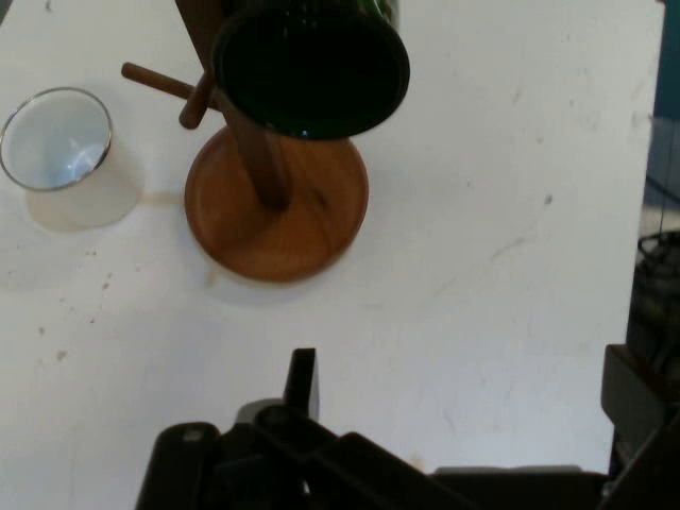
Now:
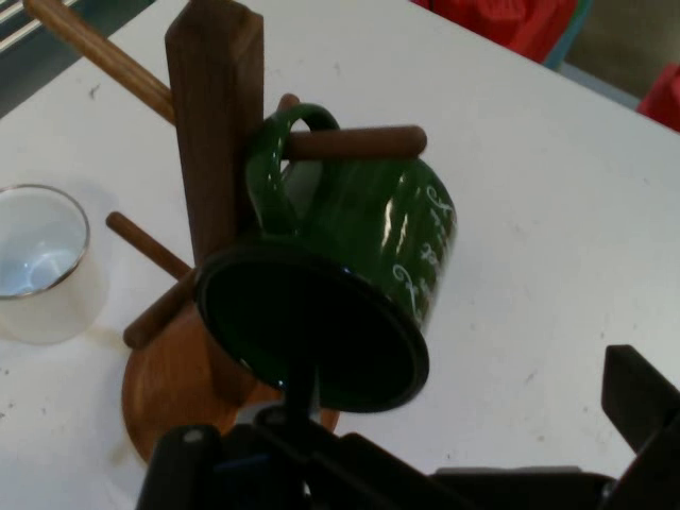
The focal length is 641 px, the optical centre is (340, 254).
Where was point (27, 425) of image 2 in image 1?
[129, 283]
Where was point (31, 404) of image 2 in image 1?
[125, 268]
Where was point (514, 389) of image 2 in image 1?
[505, 115]
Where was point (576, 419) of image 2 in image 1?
[564, 119]
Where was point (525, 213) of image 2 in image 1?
out of view
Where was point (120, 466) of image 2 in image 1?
[215, 286]
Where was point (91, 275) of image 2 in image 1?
[125, 149]
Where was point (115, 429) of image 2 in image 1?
[198, 262]
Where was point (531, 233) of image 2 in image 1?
out of view
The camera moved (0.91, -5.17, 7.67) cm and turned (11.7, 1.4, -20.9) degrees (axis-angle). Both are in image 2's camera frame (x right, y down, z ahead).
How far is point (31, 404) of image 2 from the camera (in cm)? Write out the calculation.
Match in image 1: (125, 268)
Lens distortion: small
With the camera's turn undone = (125, 268) rotated by (-11.7, -1.4, 20.9) degrees = (90, 316)
Shift in y = 316 - 404 = -88 px
Pixels from centre = 316 - 254 = 62 px
Depth = (focal length * move down - pixels from centre * move ahead) / shift = (641 * (-5.17) - 62 * 7.67) / (-88) = (-3313.97 - 475.54) / (-88) = -3789.51 / (-88) = 43.1 cm
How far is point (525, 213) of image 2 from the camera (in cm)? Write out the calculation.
Match in image 1: out of view, so can't triangulate
Depth ≈ 56.7 cm
